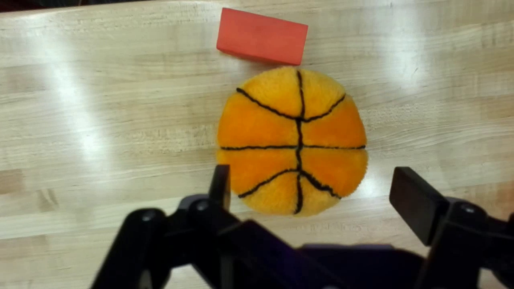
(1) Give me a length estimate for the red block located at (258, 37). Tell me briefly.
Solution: It measures roughly 7.9 cm.
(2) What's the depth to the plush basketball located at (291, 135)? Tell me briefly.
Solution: Estimated at 22.3 cm.
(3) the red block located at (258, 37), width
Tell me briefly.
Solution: Looks like 3.9 cm.
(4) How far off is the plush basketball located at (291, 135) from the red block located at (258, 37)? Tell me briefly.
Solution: Best guess: 10.6 cm.
